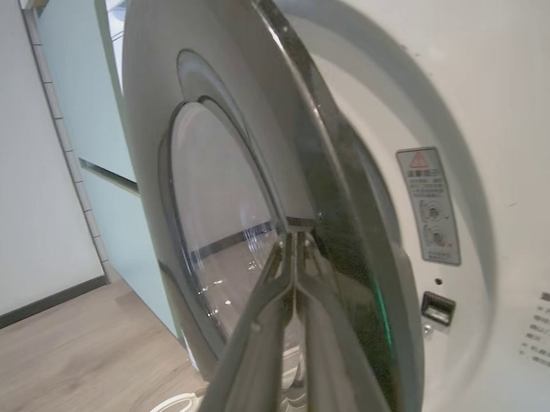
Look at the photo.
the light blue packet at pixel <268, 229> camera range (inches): not visible
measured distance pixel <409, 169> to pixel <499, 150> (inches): 1.9
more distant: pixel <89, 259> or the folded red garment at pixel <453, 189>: not in view
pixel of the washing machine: <533, 115>
